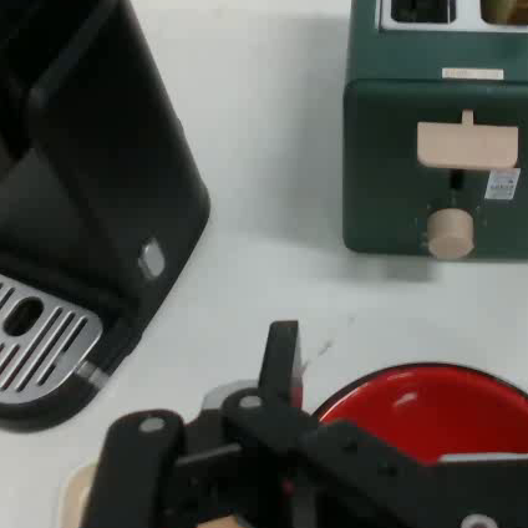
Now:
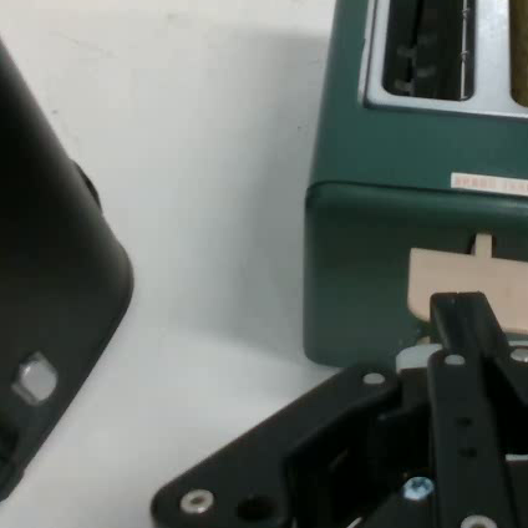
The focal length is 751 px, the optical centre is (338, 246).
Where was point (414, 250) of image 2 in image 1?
[420, 123]
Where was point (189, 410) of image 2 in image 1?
[260, 289]
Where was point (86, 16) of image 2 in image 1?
[151, 14]
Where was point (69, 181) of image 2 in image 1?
[169, 114]
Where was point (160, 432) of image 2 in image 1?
[239, 305]
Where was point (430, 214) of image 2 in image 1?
[429, 97]
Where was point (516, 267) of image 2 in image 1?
[490, 129]
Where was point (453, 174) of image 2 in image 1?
[444, 69]
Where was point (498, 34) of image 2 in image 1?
out of view
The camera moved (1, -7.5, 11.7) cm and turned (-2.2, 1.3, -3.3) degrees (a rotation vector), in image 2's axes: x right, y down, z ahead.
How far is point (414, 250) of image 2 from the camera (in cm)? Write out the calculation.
Same point in image 1: (420, 123)
Lens distortion: small
Corrected for the turn = (420, 123) rotated by (2.2, -1.3, 3.3) degrees = (411, 98)
Parallax in y = 98 − 250 = -152 px
Pixels from centre = 98 − 246 = -148 px
Depth = (focal length × move down − pixels from centre × move ahead) / parallax = (751 × (-7.5) − (-148) × 11.7) / (-152) = (-5632.5 − (-1731.6)) / (-152) = -3900.9 / (-152) = 25.7 cm
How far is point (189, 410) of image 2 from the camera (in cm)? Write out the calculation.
Same point in image 1: (260, 289)
Lens distortion: small
Corrected for the turn = (260, 289) rotated by (2.2, -1.3, 3.3) degrees = (241, 255)
Parallax in y = 255 − 410 = -155 px
Pixels from centre = 255 − 246 = 9 px
Depth = (focal length × move down − pixels from centre × move ahead) / parallax = (751 × (-7.5) − 9 × 11.7) / (-155) = (-5632.5 − 105.3) / (-155) = -5737.8 / (-155) = 37.0 cm
